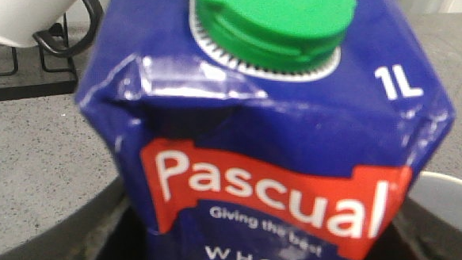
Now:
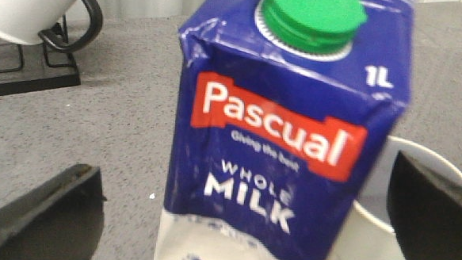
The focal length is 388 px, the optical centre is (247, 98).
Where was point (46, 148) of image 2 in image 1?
[34, 165]
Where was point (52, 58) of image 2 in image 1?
[49, 62]
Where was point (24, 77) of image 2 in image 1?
[18, 82]
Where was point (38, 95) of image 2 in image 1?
[31, 103]
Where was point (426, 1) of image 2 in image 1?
[450, 11]
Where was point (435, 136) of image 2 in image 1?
out of view
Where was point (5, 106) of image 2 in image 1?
out of view
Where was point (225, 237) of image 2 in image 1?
out of view
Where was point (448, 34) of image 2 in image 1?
out of view
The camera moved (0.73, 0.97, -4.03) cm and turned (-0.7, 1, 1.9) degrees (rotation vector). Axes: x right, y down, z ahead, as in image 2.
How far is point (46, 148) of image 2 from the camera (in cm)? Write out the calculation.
Match in image 1: (34, 165)
Lens distortion: small
With the camera's turn undone = (34, 165) rotated by (0.7, -1, -1.9) degrees = (28, 168)
Disparity in y = 168 - 148 = 20 px
Pixels from centre = 168 - 98 = 70 px
Depth = (focal length * move down - pixels from centre * move ahead) / disparity = (388 * 0.97 - 70 * (-4.03)) / 20 = (376.36 - (-282.1)) / 20 = 658.46 / 20 = 32.9 cm
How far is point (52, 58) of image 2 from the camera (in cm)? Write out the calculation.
Match in image 1: (49, 62)
Lens distortion: small
With the camera's turn undone = (49, 62) rotated by (0.7, -1, -1.9) degrees = (39, 64)
Disparity in x = 39 - 52 = -13 px
Pixels from centre = 39 - 247 = -208 px
Depth = (focal length * move right - pixels from centre * move ahead) / disparity = (388 * 0.73 - (-208) * (-4.03)) / (-13) = (283.24 - 838.24) / (-13) = -555 / (-13) = 42.7 cm
